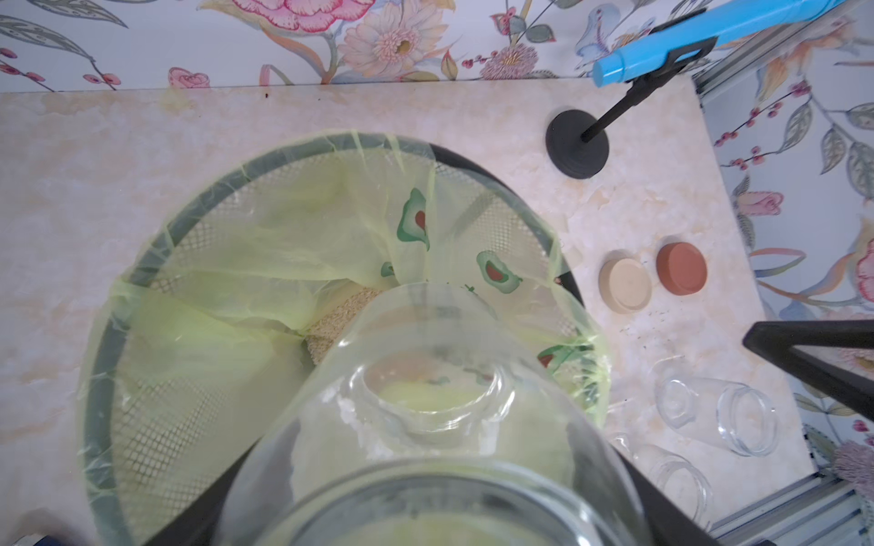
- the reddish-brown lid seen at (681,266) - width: 8.6 cm
